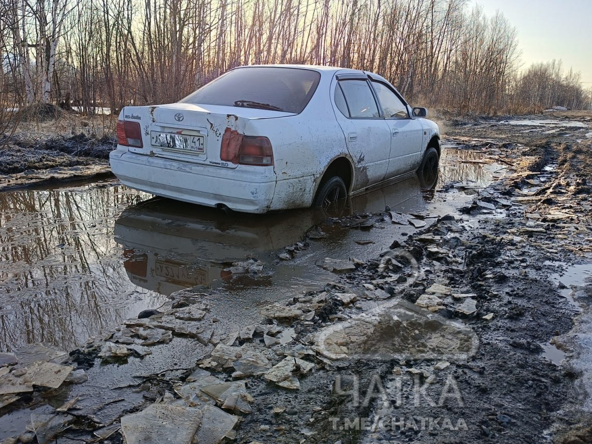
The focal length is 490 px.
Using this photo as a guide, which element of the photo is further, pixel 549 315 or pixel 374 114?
pixel 374 114

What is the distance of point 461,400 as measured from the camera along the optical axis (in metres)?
2.11

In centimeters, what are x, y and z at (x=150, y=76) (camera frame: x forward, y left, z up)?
(992, 301, 301)

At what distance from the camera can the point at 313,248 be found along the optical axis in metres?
4.14

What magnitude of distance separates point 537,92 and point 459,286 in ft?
271

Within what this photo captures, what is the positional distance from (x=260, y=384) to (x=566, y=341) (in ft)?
5.47

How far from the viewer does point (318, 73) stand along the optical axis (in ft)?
16.6

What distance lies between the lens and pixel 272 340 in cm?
260

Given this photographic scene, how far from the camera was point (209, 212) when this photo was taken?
4.89m

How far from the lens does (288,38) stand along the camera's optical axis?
14.5m

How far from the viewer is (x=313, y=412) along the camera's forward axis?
202 cm

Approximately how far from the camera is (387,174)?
6220 millimetres

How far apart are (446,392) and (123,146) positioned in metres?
3.80

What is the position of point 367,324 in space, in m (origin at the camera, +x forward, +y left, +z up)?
(2.81, -0.41, -0.59)

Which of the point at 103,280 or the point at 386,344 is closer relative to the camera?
the point at 386,344

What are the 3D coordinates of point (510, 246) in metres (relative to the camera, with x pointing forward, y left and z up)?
(4.27, -1.87, -0.21)

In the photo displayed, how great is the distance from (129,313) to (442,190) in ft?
17.0

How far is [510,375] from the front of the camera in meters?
2.30

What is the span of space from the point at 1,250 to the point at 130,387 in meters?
2.29

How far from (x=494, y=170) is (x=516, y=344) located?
705 centimetres

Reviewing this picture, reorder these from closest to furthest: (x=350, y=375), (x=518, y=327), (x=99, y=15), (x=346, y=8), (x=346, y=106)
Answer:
(x=350, y=375)
(x=518, y=327)
(x=346, y=106)
(x=99, y=15)
(x=346, y=8)

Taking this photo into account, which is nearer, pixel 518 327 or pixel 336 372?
pixel 336 372

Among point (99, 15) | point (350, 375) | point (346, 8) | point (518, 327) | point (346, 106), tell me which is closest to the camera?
point (350, 375)
